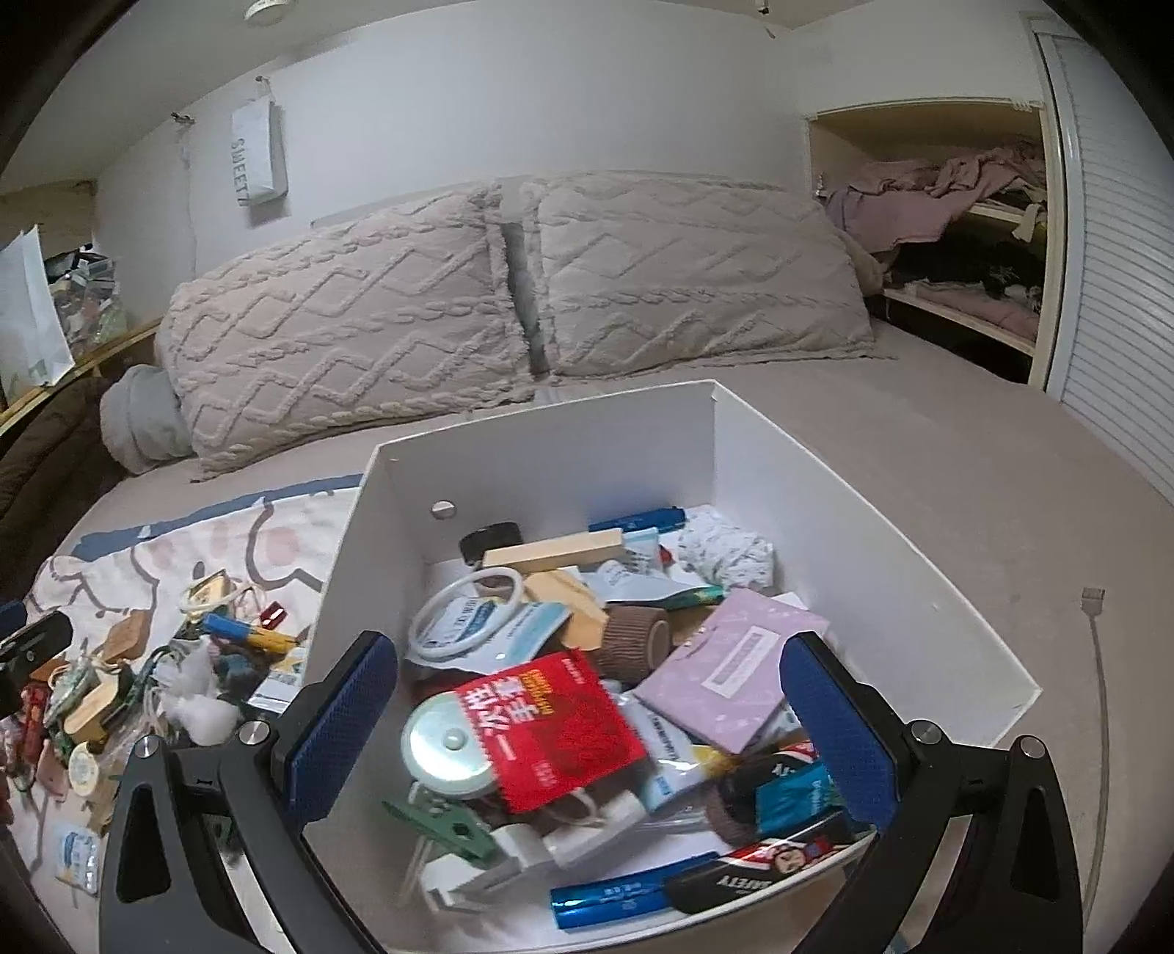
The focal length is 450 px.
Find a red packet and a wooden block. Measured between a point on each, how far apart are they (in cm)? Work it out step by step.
Red packet: at (548, 726), depth ≈ 17.1 cm
Wooden block: at (605, 544), depth ≈ 29.4 cm
Gap across the image ≈ 7.1 cm
Depth gap = 29.4 - 17.1 = 12.3 cm
Total distance = sqrt(gap across the image^2 + depth gap^2) = sqrt(7.1^2 + 12.3^2) = 14.2 cm
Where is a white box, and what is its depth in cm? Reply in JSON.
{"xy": [556, 468], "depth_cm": 34.5}
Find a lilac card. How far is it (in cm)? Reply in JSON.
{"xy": [715, 687], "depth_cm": 20.4}
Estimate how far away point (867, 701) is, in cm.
7.3
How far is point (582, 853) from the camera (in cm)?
15.2
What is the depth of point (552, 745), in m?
0.165
